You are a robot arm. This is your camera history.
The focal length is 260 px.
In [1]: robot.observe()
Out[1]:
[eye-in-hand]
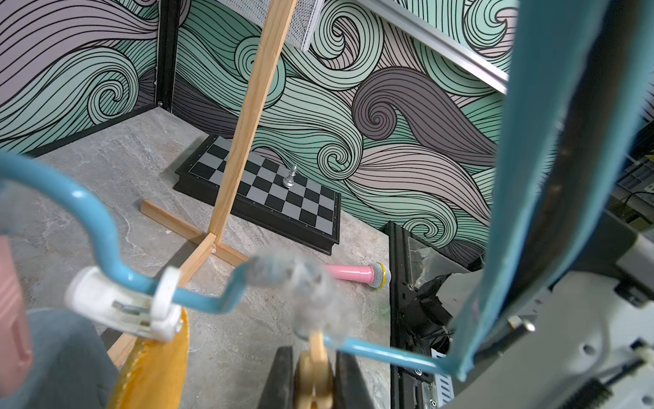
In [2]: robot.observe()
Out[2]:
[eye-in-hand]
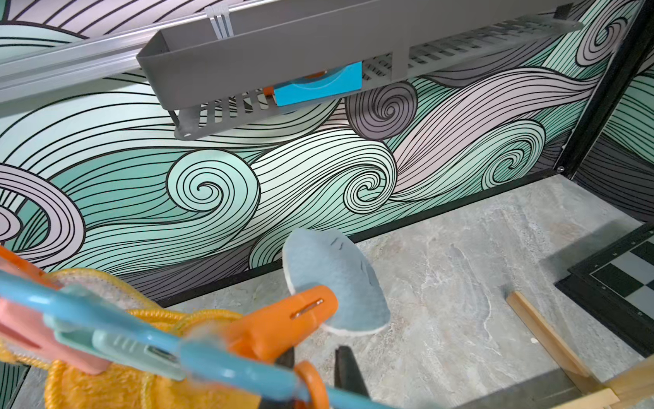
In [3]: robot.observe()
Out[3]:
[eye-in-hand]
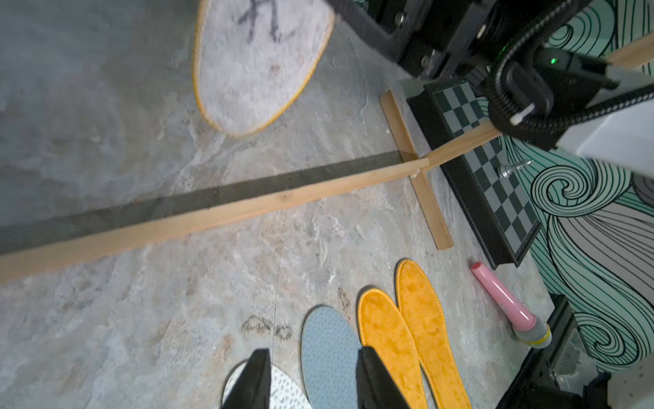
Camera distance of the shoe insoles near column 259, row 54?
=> Somewhere near 6.5 inches.
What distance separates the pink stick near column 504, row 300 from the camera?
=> Maybe 18.8 inches.
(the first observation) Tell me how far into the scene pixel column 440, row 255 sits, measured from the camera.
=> 30.9 inches.
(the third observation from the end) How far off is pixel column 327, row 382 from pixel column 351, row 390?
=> I'd say 0.4 inches.
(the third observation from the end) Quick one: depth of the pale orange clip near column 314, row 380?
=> Close to 2.9 inches.
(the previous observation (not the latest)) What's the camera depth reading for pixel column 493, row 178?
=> About 24.5 inches from the camera.
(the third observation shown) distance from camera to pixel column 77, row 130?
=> It's 8.9 inches away.
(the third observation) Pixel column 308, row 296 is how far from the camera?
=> I'd estimate 11.9 inches.
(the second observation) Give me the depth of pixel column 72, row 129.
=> 12.0 inches.
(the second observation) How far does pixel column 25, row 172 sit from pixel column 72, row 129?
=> Just about 3.5 inches.
